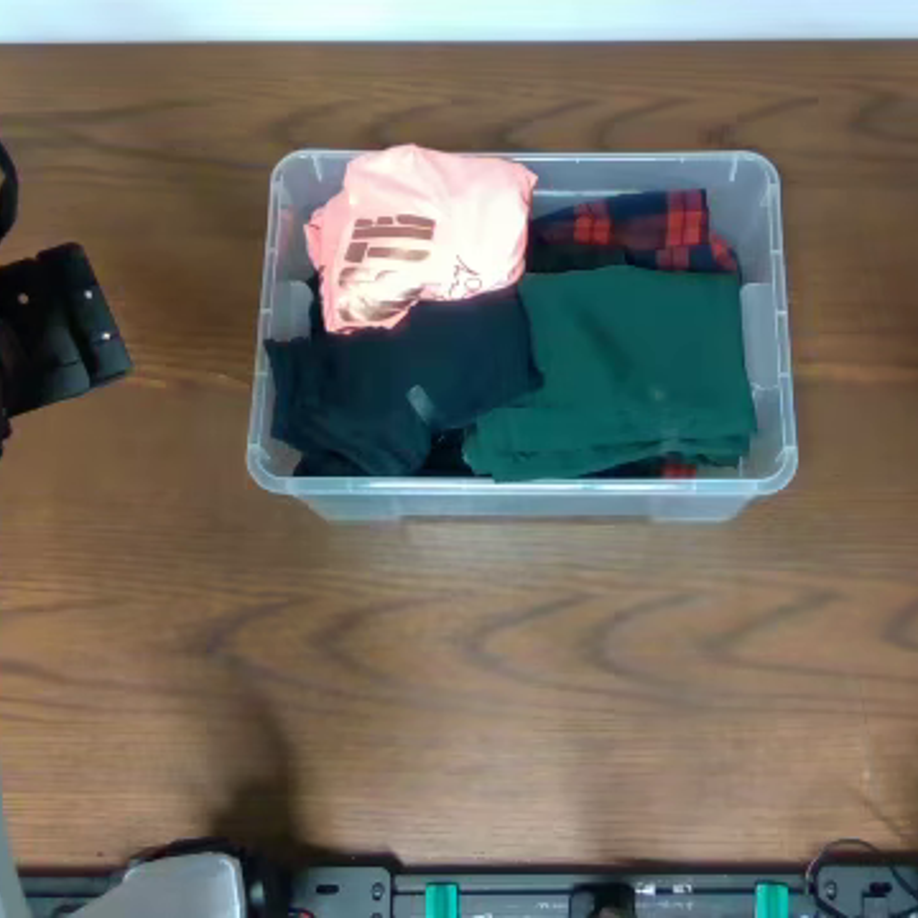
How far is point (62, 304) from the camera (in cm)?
53.5
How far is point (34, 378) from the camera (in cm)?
53.7
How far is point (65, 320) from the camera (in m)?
0.537
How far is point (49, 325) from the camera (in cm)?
53.5
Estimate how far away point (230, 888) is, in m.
0.673
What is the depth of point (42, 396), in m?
0.540
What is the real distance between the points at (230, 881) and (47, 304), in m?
0.350
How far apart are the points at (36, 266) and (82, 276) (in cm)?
3.3
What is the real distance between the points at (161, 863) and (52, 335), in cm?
32.7
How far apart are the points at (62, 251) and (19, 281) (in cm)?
3.5
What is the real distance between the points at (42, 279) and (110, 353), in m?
0.050
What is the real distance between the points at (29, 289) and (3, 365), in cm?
10.6
